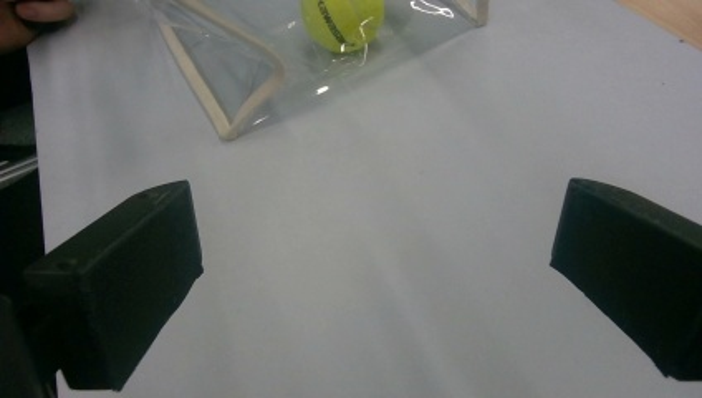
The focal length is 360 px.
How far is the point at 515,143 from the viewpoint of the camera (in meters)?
0.251

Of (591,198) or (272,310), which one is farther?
(272,310)

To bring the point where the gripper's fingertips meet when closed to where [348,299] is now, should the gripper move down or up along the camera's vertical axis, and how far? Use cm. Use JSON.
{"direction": "down", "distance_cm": 5.1}

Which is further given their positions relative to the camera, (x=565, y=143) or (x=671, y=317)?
(x=565, y=143)

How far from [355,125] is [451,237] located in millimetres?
111

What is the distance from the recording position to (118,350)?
0.061m

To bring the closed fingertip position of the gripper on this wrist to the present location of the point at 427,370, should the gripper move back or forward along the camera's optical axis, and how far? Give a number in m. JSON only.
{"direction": "forward", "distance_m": 0.074}

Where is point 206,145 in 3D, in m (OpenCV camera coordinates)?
(-0.110, -0.041, 0.273)

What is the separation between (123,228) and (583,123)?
0.287 meters

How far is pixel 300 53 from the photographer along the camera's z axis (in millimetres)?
316

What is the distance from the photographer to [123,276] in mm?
63

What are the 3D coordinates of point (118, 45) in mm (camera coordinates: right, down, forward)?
(-224, -148, 345)

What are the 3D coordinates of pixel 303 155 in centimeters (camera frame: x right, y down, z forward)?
(-3.4, -3.2, 26.1)

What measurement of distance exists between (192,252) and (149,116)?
0.847 ft

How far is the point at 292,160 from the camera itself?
0.852ft

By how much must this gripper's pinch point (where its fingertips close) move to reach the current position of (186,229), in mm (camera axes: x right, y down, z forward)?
(-46, 1, -30)

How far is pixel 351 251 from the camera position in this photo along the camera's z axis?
0.222 m

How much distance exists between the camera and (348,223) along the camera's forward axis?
23.2 centimetres

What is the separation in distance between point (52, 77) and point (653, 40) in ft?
1.715

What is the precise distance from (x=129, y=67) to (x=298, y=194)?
0.725ft

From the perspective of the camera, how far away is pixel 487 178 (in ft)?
0.787

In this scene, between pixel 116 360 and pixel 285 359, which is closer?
pixel 116 360

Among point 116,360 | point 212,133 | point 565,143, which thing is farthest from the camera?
point 212,133

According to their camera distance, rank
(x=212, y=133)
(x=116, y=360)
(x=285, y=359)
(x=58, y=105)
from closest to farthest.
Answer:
(x=116, y=360) → (x=285, y=359) → (x=212, y=133) → (x=58, y=105)

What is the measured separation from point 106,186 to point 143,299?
0.792 ft

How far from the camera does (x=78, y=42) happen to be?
1.163 ft

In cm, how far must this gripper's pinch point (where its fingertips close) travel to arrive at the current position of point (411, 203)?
12.7
